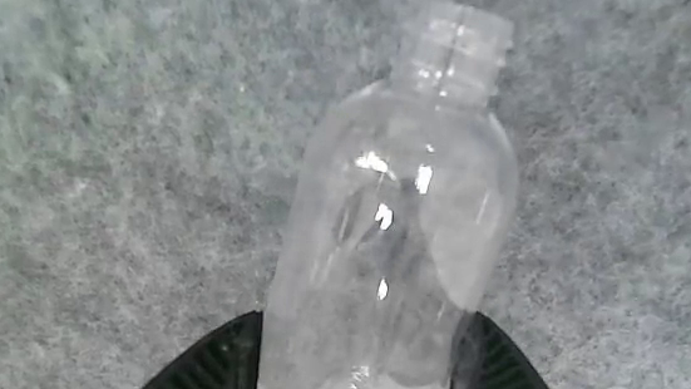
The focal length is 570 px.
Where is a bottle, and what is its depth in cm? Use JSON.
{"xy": [405, 200], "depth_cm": 12.2}
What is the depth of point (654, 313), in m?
0.149
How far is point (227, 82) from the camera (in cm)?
11.8
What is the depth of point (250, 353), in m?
0.115
